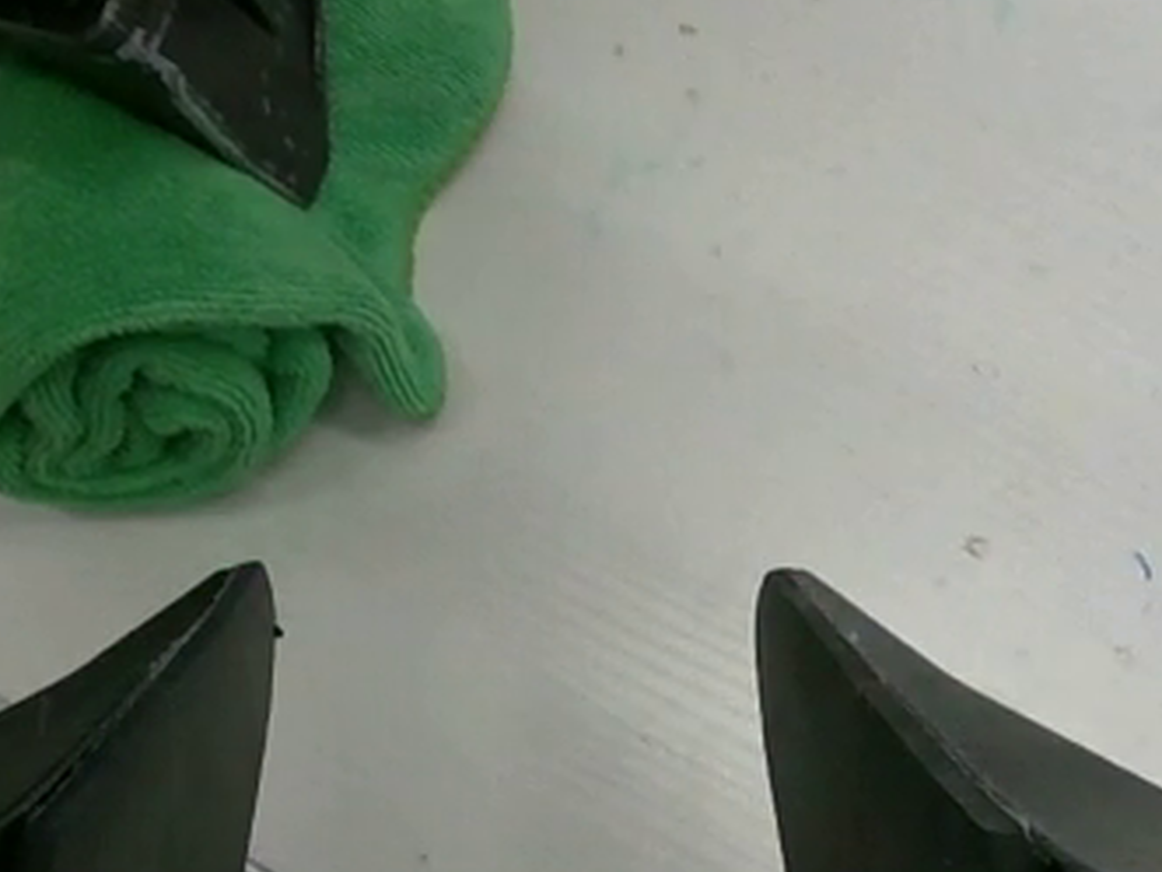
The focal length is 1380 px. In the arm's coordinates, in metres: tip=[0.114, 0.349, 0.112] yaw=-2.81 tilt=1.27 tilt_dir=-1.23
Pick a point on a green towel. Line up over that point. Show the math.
Green towel: pixel (159, 313)
Where the gripper would land: (531, 764)
Gap right in the image ≈ -0.053 m
Gap up in the image ≈ 0.055 m
Image right, in the arm's axes = (cos(yaw), sin(yaw)) = (cos(-2.81), sin(-2.81)) = (-0.946, -0.326)
Image up, in the arm's axes = (-sin(yaw), cos(yaw)) = (0.326, -0.946)
Move = gap right * image right + gap up * image up = -0.053 * (-0.946, -0.326) + 0.055 * (0.326, -0.946) = (0.068, -0.035) m
New position = tip + move = (0.114, 0.349) + (0.068, -0.035) = (0.182, 0.314) m
Distance to move = sqrt(0.068^2 + (-0.035)^2) = 0.076 m
Lined up already (within 0.02 m)? 0.076 >= 0.02, so no
